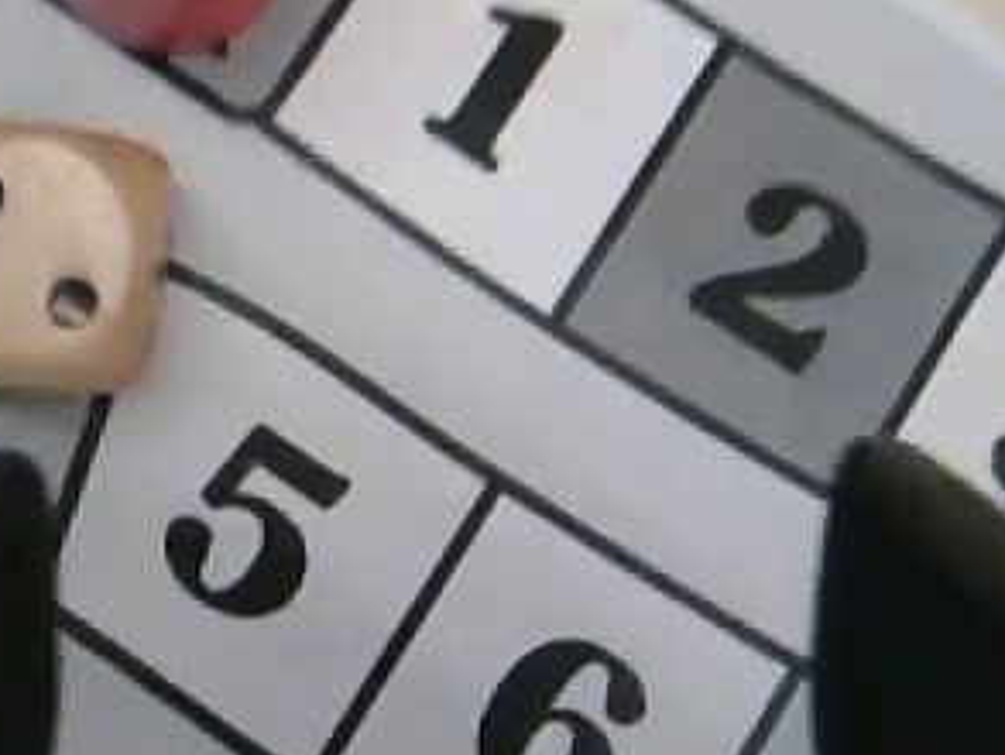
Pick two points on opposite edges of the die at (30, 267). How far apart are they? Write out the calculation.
Real size ≈ 3.0 cm
Edge pixels: (14, 388), (51, 126)
Apparent size = √((51 - 14)² + (388 - 126)²) = 265 px
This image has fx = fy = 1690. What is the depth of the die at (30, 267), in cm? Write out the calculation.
Depth = focal length × real size / apparent size = 1690 × 3.0 / 265 = 19.1 cm
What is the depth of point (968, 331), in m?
0.230
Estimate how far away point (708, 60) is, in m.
0.231
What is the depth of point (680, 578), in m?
0.225
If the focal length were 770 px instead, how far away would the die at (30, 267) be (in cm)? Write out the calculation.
Depth = focal length × real size / apparent size = 770 × 3.0 / 265 = 8.7 cm
